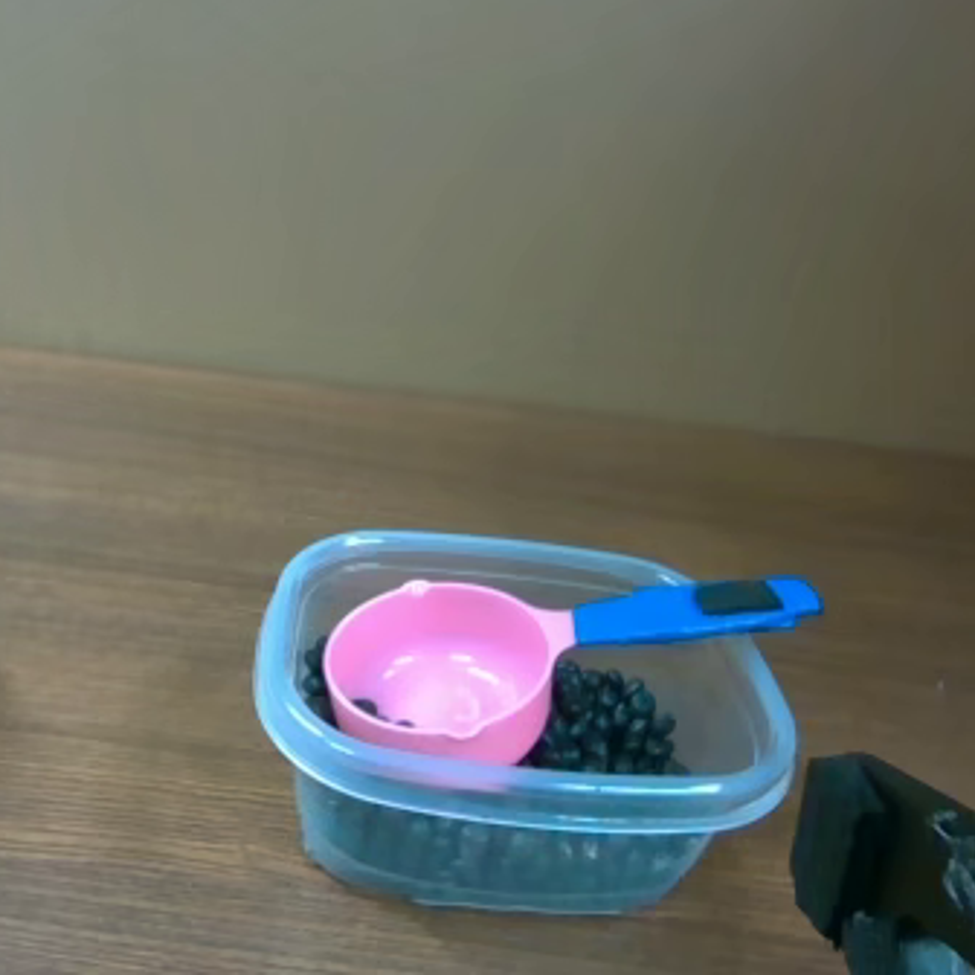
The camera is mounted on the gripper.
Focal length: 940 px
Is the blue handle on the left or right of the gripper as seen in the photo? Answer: Right
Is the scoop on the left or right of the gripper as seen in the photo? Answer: Right
